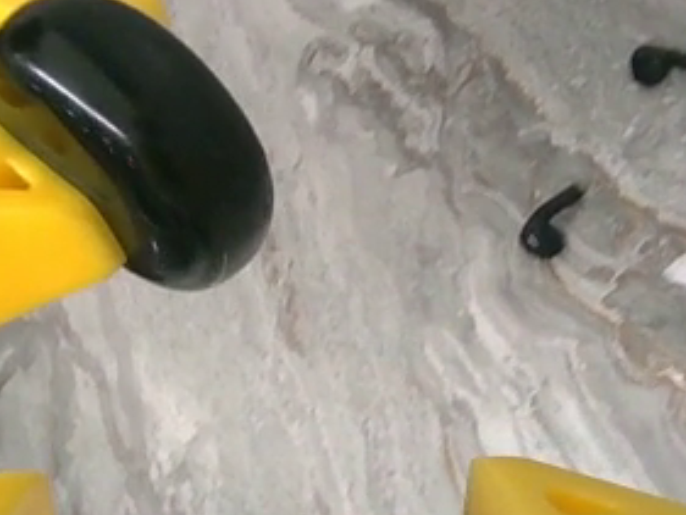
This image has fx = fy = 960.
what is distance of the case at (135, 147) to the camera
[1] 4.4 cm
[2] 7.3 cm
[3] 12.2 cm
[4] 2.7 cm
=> [3]
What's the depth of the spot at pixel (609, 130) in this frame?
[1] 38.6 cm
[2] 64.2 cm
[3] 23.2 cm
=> [1]
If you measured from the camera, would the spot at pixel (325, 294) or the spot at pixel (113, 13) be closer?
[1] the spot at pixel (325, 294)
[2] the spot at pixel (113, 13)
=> [2]
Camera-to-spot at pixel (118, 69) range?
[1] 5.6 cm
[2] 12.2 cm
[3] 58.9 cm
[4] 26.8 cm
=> [2]
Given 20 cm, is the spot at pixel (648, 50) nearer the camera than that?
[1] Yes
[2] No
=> [2]
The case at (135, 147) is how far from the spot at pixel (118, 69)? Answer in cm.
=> 1.1 cm
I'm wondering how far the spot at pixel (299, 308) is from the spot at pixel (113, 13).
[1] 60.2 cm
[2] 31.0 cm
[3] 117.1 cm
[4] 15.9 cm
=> [2]
